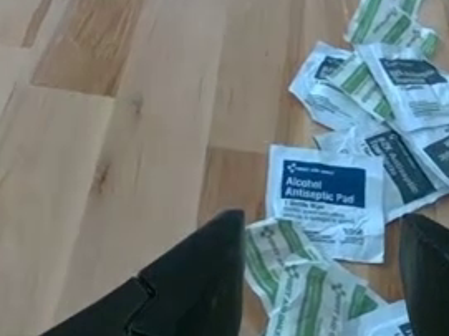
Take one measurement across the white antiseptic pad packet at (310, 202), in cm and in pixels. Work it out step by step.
Physical span ≈ 5.1 cm
Edge pixels: (266, 197), (383, 211)
Span in pixels = √((383 - 266)² + (211 - 197)²) = 118 px
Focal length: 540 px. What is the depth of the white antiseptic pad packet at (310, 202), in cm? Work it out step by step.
Depth = focal length × physical span / span in pixels = 540 × 5.1 / 118 = 23.3 cm
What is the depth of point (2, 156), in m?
0.217
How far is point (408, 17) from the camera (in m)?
0.316
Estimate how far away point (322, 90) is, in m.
0.269
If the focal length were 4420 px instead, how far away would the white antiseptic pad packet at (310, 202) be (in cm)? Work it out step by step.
Depth = focal length × physical span / span in pixels = 4420 × 5.1 / 118 = 191.0 cm
